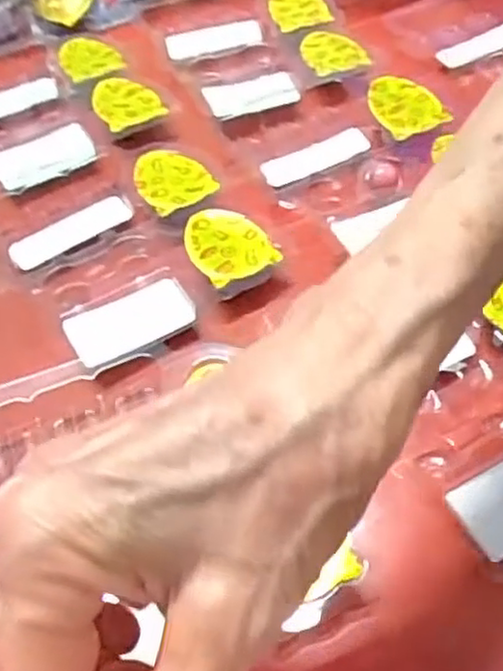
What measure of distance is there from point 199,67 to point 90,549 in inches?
16.00

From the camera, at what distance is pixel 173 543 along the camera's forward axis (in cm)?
13.4

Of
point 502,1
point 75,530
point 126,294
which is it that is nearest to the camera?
point 75,530

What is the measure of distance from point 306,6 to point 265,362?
42.5 cm

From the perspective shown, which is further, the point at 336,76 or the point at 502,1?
the point at 502,1

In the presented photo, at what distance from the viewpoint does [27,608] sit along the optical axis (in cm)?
13.4

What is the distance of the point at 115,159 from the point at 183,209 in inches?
2.90

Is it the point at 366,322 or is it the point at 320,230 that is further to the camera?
the point at 320,230

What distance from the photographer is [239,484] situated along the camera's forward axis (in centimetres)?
13.4

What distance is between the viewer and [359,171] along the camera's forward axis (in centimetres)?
38.2

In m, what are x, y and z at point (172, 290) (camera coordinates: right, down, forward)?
(-0.039, -0.022, 0.345)

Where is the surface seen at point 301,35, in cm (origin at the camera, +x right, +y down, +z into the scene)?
(3.4, -20.3, 48.0)

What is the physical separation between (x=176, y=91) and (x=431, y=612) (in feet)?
1.15

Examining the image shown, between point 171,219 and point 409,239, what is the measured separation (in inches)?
9.22

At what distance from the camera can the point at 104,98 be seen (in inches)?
17.82

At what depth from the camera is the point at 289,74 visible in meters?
0.45

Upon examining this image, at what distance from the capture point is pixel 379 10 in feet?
1.70

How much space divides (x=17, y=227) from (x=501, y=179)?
313 mm

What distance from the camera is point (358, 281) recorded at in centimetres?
15.6

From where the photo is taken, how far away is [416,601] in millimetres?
243

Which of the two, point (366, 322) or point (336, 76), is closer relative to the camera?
point (366, 322)

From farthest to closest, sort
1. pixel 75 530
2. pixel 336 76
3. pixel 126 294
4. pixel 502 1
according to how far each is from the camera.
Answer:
pixel 502 1 > pixel 336 76 > pixel 126 294 > pixel 75 530

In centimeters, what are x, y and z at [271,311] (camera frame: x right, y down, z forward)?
(1.0, -1.2, 34.6)
